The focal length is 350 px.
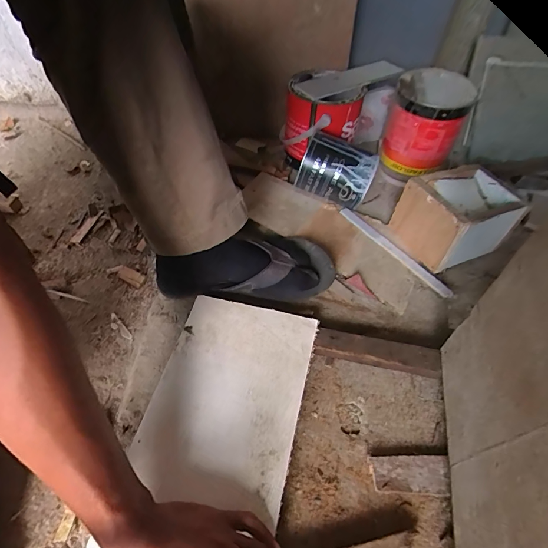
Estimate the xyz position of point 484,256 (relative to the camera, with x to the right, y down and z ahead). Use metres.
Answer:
(0.374, -0.032, 0.613)

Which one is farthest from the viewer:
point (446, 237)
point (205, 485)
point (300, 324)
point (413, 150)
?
point (413, 150)

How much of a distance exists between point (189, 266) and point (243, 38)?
1.692ft

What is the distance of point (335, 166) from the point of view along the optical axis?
0.598 metres

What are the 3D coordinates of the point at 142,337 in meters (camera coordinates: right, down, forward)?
(-0.193, 0.093, 0.509)

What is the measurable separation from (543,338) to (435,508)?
243mm

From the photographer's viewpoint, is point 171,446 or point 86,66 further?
point 171,446

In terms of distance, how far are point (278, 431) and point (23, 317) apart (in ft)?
0.914

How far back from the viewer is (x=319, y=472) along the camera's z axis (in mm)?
393

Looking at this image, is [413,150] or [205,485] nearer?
[205,485]

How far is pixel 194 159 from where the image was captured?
14.63 inches

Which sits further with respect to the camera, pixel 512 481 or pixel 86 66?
pixel 86 66

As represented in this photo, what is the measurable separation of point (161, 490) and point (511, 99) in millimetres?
965

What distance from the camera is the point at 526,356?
0.883ft

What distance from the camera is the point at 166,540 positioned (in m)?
0.287

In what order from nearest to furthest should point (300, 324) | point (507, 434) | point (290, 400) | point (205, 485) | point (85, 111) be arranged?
1. point (507, 434)
2. point (85, 111)
3. point (205, 485)
4. point (290, 400)
5. point (300, 324)

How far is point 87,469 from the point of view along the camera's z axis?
26.0cm

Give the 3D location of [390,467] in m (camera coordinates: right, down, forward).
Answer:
(0.132, 0.219, 0.390)

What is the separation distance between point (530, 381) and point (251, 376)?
280 mm

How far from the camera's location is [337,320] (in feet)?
1.712

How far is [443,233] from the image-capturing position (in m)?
0.533

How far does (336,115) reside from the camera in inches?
25.05

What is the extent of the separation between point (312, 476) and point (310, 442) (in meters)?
0.036
